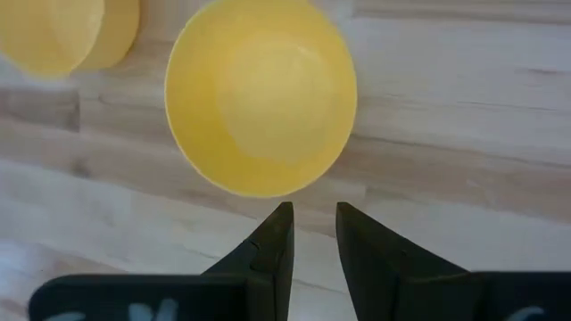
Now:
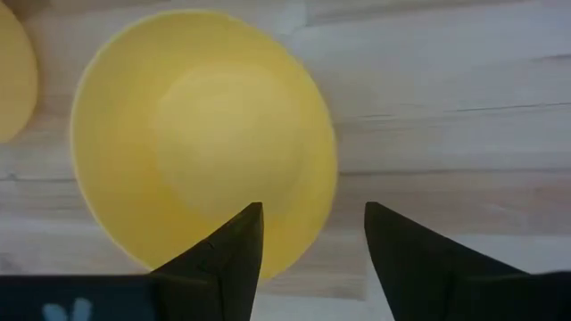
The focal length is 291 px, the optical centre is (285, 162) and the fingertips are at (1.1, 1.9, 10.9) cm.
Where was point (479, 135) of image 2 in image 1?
[472, 123]
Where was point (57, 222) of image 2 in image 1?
[129, 140]
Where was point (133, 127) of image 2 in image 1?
[210, 72]
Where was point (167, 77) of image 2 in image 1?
[243, 39]
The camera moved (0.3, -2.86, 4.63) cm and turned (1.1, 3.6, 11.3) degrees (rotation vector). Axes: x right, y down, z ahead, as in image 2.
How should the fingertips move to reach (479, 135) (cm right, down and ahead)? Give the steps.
Match in image 1: (472, 123)
Lens distortion: small
Corrected for the turn = (472, 123) rotated by (-1.1, -3.6, -11.3) degrees = (437, 97)
Shift in x = 437 − 479 = -42 px
Pixels from centre = 437 − 285 = 152 px
Depth = (focal length × move right − pixels from centre × move ahead) ÷ shift = (291 × 0.3 − 152 × 4.63) ÷ (-42) = (87.3 − 703.76) ÷ (-42) = -616.46 ÷ (-42) = 14.7 cm
Right of the camera = (x − centre x) × depth ÷ focal length = (479 − 285) × 14.7 ÷ 291 = 9.8 cm
Down from the camera = (y − centre y) × depth ÷ focal length = (135 − 162) × 14.7 ÷ 291 = -1.4 cm
From the fingertips = (right, down, depth) − fingertips = (9.8, -1.4, 14.7) − (1.1, 1.9, 10.9) = (8.7, -3.3, 3.8) cm
Between the fingers? no
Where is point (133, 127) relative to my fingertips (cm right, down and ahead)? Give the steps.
Match in image 1: (210, 72)
Lens distortion: small
Corrected for the turn = (210, 72) rotated by (-1.1, -3.6, -11.3) degrees = (175, 95)
Shift in x = 175 − 133 = 42 px
Pixels from centre = 175 − 285 = -110 px
Depth = (focal length × move right − pixels from centre × move ahead) ÷ shift = (291 × 0.3 − (-110) × 4.63) ÷ 42 = (87.3 − (-509.3)) ÷ 42 = 596.6 ÷ 42 = 14.2 cm
Right of the camera = (x − centre x) × depth ÷ focal length = (133 − 285) × 14.2 ÷ 291 = -7.4 cm
Down from the camera = (y − centre y) × depth ÷ focal length = (127 − 162) × 14.2 ÷ 291 = -1.7 cm
From the fingertips = (right, down, depth) − fingertips = (-7.4, -1.7, 14.2) − (1.1, 1.9, 10.9) = (-8.5, -3.6, 3.3) cm
Between the fingers? no
